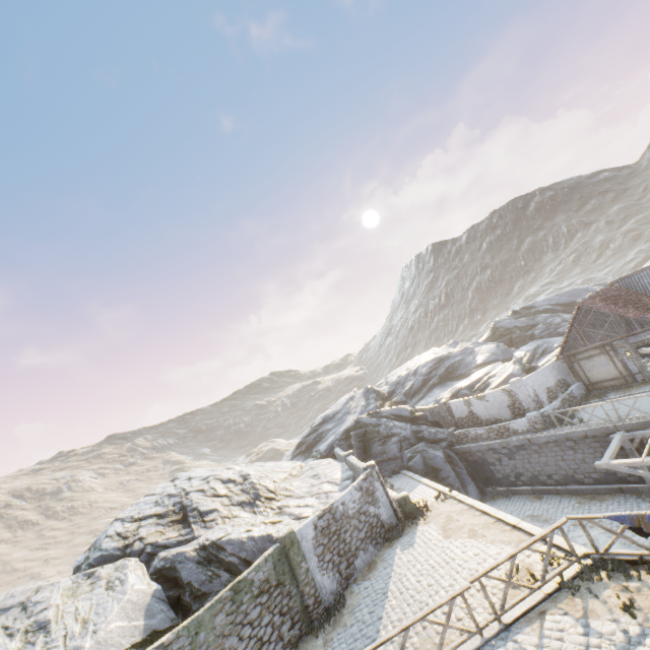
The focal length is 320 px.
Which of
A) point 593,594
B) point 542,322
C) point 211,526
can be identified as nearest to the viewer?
point 593,594

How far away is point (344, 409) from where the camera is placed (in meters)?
35.2

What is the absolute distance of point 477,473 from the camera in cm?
2312

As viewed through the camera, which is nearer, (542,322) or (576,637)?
(576,637)

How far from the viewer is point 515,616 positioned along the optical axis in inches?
336

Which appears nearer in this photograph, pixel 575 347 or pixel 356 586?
pixel 356 586

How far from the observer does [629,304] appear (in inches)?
815

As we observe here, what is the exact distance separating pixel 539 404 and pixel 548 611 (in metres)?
15.0

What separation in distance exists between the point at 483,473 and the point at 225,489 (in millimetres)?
17673

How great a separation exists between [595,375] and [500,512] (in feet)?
47.1

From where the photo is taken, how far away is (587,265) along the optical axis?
243 feet

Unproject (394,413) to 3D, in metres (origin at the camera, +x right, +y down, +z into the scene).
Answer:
(5.99, 7.66, 28.00)

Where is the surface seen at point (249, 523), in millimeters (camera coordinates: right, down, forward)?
(-3732, 9794, 16031)

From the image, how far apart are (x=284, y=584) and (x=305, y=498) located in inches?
321

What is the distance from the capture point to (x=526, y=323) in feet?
129

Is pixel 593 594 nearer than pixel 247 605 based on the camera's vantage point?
Yes

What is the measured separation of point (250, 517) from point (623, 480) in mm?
19570

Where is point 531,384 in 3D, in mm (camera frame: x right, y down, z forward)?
(13524, 3888, 21266)

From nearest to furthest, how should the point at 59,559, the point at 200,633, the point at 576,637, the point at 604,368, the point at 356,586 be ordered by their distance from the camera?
the point at 576,637 < the point at 200,633 < the point at 356,586 < the point at 604,368 < the point at 59,559

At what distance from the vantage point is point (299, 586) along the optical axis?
1211 centimetres

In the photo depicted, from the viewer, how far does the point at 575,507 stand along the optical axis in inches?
673

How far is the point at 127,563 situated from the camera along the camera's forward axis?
1343 cm

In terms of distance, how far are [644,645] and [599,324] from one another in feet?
62.1
